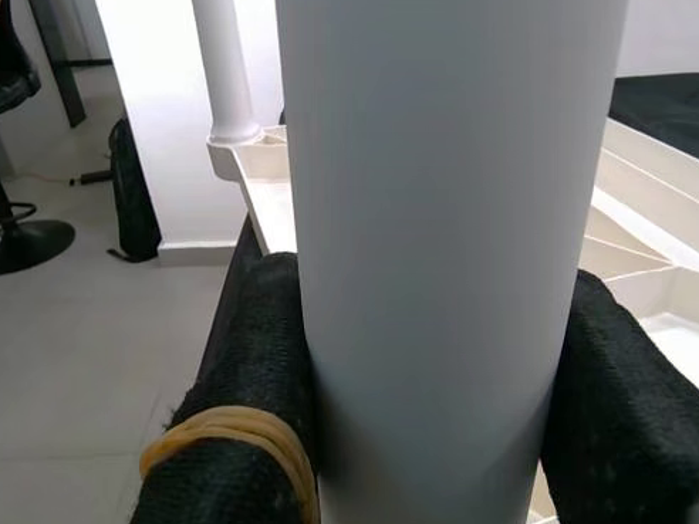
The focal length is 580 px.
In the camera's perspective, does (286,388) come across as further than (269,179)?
No

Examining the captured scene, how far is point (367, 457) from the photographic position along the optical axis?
2.82 inches

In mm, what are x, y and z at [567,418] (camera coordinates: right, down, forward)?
(27, 19, 69)

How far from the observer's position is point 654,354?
66mm

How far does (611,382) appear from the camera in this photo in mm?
62

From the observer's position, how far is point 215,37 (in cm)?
45.9

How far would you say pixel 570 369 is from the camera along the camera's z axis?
70mm

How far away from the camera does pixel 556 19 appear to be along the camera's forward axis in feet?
0.170

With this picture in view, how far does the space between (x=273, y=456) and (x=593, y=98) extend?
0.048m

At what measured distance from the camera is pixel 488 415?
66 millimetres

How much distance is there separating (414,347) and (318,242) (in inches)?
0.61

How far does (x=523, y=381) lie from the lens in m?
0.065

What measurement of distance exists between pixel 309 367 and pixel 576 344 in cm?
3.4

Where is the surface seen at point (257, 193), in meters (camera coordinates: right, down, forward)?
(-0.079, -0.059, 0.494)

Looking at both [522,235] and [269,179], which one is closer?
[522,235]

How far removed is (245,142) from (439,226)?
1.526 feet

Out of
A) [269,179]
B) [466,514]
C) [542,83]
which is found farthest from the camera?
[269,179]

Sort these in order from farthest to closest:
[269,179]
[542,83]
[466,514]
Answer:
1. [269,179]
2. [466,514]
3. [542,83]

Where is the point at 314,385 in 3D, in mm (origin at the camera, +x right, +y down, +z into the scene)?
(-4, 16, 73)

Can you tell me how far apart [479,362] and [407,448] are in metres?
0.015

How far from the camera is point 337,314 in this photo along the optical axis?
6.5cm

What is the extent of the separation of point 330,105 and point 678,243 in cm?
41.8
